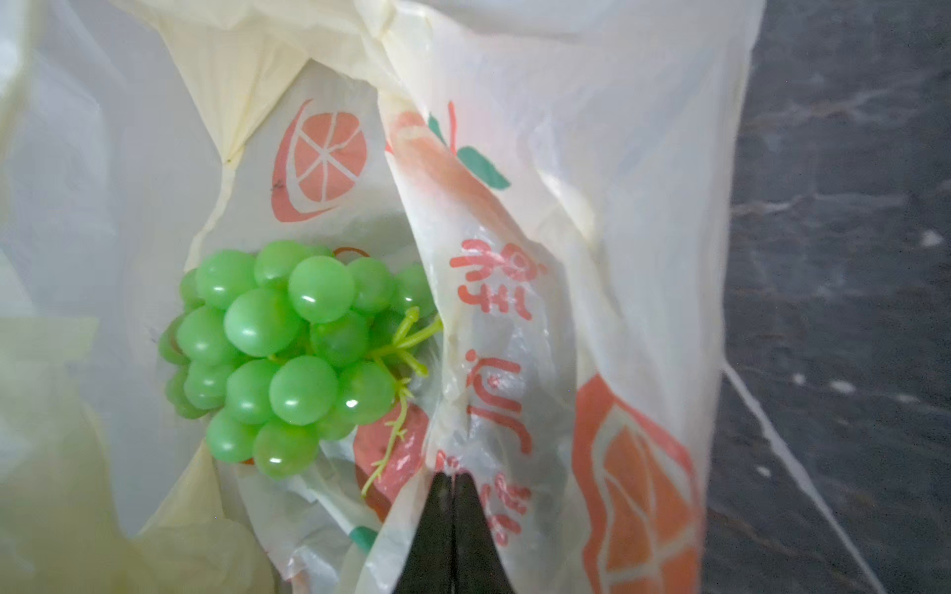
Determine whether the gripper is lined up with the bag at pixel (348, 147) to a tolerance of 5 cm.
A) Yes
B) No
B)
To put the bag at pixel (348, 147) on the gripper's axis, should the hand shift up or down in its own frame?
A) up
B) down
A)
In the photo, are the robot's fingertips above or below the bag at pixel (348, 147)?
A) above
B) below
B)
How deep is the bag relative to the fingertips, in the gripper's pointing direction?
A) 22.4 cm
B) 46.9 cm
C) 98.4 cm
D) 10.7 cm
D)
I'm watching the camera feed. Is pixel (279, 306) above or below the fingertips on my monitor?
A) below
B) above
B)
